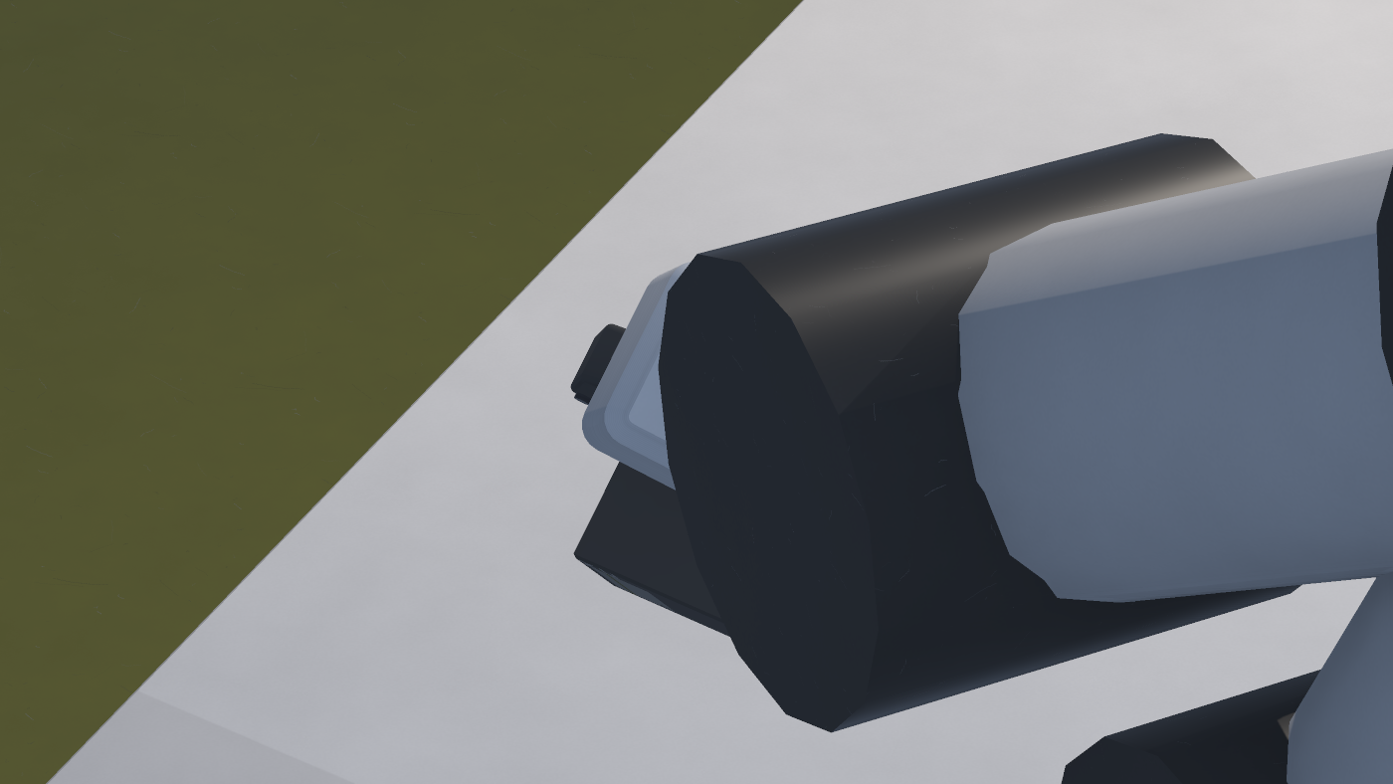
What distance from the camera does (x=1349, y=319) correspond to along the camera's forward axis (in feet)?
2.753

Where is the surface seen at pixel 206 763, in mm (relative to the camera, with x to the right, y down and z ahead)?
(-137, 104, 1335)

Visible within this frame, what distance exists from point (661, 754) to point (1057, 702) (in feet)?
0.376

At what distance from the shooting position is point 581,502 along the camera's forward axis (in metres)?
1.439

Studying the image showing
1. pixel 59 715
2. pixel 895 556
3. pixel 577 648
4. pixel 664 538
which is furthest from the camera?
pixel 59 715

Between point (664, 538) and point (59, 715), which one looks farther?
point (59, 715)

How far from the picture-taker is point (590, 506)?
143.7 centimetres

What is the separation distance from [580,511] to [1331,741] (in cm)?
54.6

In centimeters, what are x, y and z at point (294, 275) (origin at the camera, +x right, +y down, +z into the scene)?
(-23.6, -6.9, 280.5)

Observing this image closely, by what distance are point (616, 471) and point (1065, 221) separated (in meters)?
0.297

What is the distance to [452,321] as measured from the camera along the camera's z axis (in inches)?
108.78

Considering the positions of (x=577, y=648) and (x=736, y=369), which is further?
(x=577, y=648)

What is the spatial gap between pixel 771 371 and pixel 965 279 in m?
0.043

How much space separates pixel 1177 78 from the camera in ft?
5.406

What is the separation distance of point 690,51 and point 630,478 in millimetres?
1796

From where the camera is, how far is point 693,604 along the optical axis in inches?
48.18

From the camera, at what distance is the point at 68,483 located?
2630mm

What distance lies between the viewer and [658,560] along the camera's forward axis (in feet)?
4.039

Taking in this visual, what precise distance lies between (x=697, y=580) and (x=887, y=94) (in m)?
0.446

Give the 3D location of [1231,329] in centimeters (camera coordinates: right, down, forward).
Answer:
(9.7, -1.1, 87.0)

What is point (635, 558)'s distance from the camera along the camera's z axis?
1.234 metres

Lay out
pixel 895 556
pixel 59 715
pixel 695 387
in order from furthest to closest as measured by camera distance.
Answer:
pixel 59 715 > pixel 695 387 > pixel 895 556
